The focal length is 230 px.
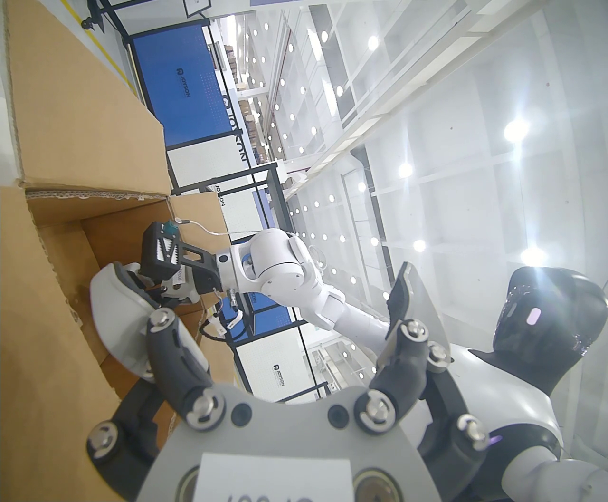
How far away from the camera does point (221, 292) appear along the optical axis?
34.8 cm

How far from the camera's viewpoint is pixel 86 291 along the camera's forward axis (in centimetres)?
34.4

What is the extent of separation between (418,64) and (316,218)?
5.091m

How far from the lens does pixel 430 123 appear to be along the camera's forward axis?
4.339 m

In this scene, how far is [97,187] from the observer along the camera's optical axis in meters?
0.183

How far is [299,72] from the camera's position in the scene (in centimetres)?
618.0

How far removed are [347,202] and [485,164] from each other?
358.3 cm

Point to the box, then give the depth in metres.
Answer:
(71, 142), 0.152 metres

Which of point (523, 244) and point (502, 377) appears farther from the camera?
point (523, 244)

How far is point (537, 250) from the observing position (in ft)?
11.936

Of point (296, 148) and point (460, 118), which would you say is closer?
point (460, 118)

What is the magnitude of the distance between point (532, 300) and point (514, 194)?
470.9 centimetres

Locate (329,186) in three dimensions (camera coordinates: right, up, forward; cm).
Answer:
(128.5, 224.5, 743.9)

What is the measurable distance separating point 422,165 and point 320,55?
3727mm

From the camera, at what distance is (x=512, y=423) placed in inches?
12.41

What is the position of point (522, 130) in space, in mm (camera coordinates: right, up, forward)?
(3570, 1924, 3186)

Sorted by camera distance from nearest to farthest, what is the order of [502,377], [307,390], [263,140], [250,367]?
[502,377], [307,390], [250,367], [263,140]

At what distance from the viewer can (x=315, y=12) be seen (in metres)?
4.961
